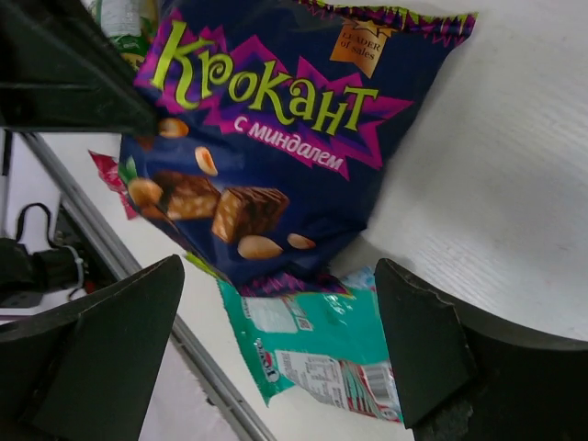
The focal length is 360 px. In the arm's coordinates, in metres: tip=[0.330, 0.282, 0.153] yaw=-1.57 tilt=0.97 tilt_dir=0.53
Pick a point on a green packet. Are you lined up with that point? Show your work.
Green packet: at (319, 342)
Going straight down, the gripper lands at: (396, 235)
Gap right in the picture ≈ -0.049 m
Gap up in the picture ≈ -0.084 m
Picture right, in the arm's axes = (cos(yaw), sin(yaw)) = (cos(-1.57), sin(-1.57)) = (0.001, -1.000)
Picture up, in the arm's axes = (-sin(yaw), cos(yaw)) = (1.000, 0.001)
Move = gap right × picture right + gap up × picture up = -0.049 × (0.001, -1.000) + (-0.084) × (1.000, 0.001) = (-0.084, 0.049) m
New position = tip + move = (0.330, 0.282) + (-0.084, 0.049) = (0.246, 0.331) m
Length of the move = √((-0.084)² + 0.049²) = 0.097 m
Lined up (within 0.02 m)? 0.097 ≥ 0.02, so no
